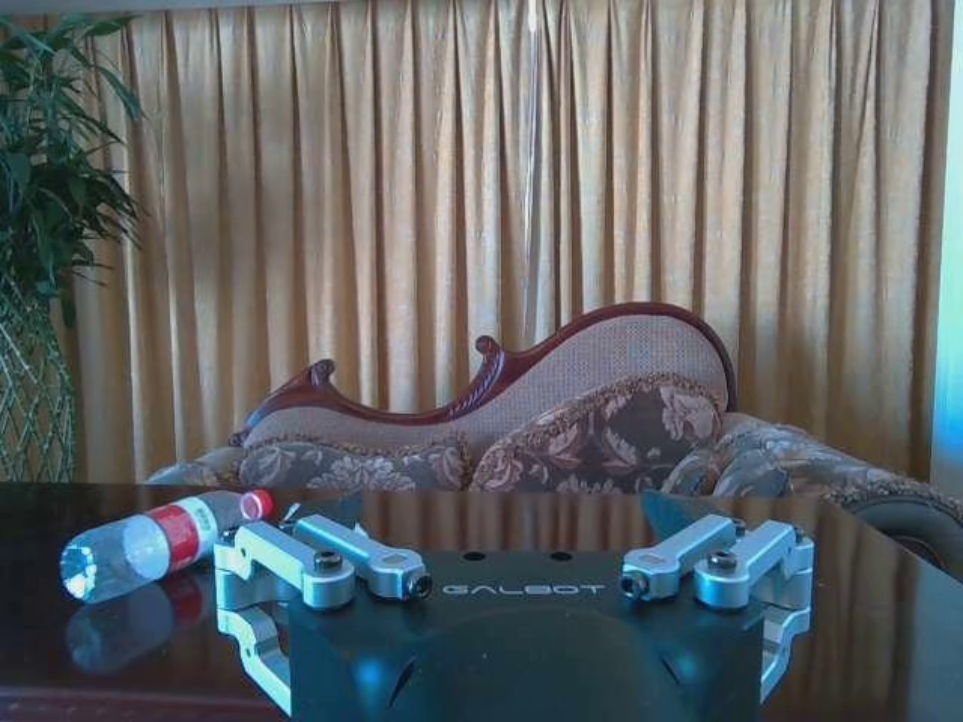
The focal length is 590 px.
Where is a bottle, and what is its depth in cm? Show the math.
Location: (122, 555)
Endpoints: (143, 513), (163, 575)
Size in pixels = √((163 − 143)² + (575 − 513)²) = 65 px
Actual size ≈ 5.9 cm
Distance = focal length × actual size / size in pixels = 590 × 5.9 / 65 = 53.6 cm
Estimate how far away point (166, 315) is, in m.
2.604
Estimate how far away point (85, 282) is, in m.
2.590
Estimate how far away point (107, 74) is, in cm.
207.7
